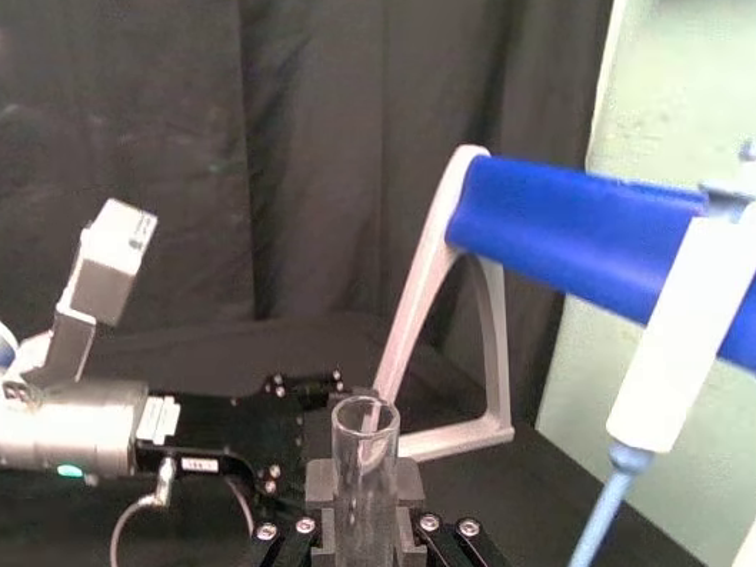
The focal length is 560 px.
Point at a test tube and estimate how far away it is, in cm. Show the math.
Pixel: (366, 422)
Edges: (335, 493), (396, 493)
Size in the image = 396 - 335 = 61 px
True size ~ 1.5 cm
Distance from the camera = focal length * true size / size in the image = 560 * 1.5 / 61 = 13.8 cm
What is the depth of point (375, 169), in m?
0.787
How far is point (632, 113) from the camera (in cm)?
75.8
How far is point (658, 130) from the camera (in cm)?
72.5
